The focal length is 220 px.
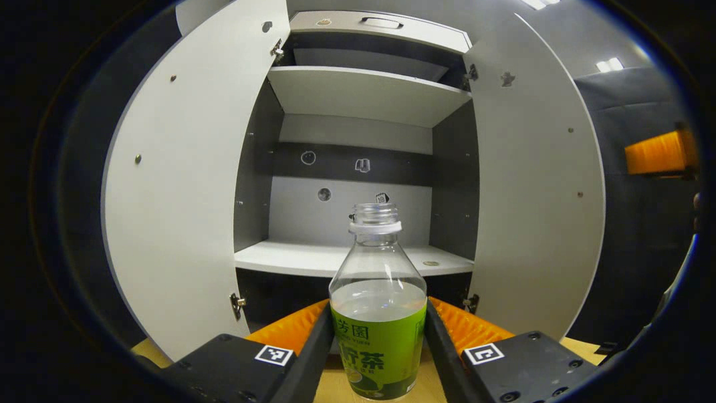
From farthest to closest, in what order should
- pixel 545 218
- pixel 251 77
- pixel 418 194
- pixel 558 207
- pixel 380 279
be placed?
pixel 418 194 > pixel 251 77 > pixel 545 218 > pixel 558 207 > pixel 380 279

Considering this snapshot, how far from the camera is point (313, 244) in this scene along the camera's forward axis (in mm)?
569

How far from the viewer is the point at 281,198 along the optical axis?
0.599 m

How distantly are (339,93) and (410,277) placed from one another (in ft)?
1.730

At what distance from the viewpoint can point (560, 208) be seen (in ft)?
0.612

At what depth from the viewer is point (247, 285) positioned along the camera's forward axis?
380mm

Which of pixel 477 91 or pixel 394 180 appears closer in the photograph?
pixel 477 91

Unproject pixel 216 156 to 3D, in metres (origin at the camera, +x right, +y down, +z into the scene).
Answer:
(-0.204, -0.072, 0.250)

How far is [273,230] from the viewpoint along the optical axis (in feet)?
1.950

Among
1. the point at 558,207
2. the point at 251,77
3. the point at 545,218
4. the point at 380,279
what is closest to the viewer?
the point at 380,279

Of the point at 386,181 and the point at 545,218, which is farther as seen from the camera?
the point at 386,181

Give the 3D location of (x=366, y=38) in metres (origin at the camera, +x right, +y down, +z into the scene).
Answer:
(0.006, -0.474, 0.395)

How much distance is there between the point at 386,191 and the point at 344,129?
0.252m

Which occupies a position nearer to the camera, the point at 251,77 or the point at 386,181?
the point at 251,77

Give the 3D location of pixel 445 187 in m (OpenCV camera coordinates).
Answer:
(0.242, -0.044, 0.557)

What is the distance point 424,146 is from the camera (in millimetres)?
658

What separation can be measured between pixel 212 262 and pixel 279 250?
0.212 metres

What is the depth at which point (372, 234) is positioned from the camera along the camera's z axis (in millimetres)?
118

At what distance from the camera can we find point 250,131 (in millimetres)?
383

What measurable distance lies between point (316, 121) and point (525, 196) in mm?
598

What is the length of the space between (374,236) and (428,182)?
0.582 m

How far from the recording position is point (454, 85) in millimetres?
471

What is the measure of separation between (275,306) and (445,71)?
0.923m
